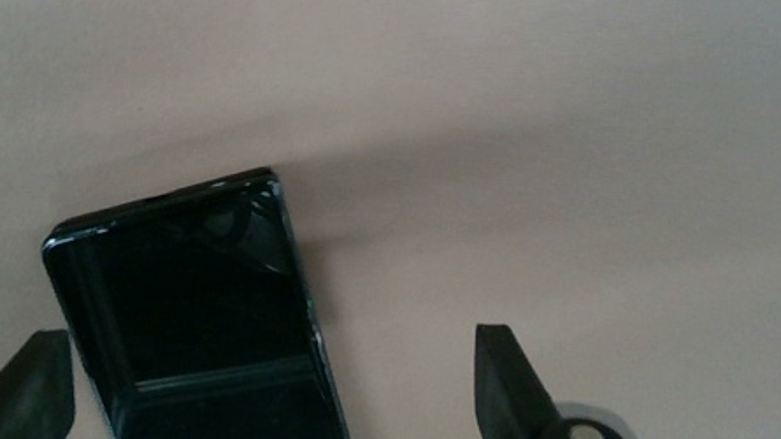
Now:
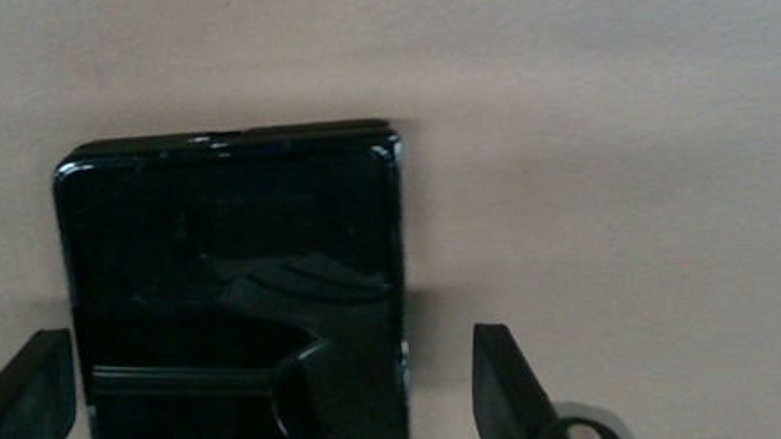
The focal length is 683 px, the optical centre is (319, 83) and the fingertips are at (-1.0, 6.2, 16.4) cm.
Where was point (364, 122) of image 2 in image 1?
[255, 171]
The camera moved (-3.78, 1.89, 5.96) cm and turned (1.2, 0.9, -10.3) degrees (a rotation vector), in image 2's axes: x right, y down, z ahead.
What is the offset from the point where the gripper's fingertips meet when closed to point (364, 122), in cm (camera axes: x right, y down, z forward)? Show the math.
Match in image 1: (255, 171)
Lens distortion: small
Corrected for the turn = (255, 171) rotated by (-1.2, -0.9, 10.3) degrees = (228, 172)
Parallax in x = 228 - 364 = -136 px
Pixels from centre = 228 - 319 = -91 px
Depth = (focal length * move right - pixels from centre * move ahead) / parallax = (683 * (-3.78) - (-91) * 5.96) / (-136) = (-2581.74 - (-542.36)) / (-136) = -2039.38 / (-136) = 15.0 cm
Right of the camera = (x - centre x) * depth / focal length = (364 - 319) * 15.0 / 683 = 1.0 cm
Down from the camera = (y - centre y) * depth / focal length = (122 - 83) * 15.0 / 683 = 0.9 cm
Offset = (right, down, depth) - fingertips = (1.0, 0.9, 15.0) - (-1.0, 6.2, 16.4) = (2.0, -5.3, -1.4) cm
Between the fingers? no
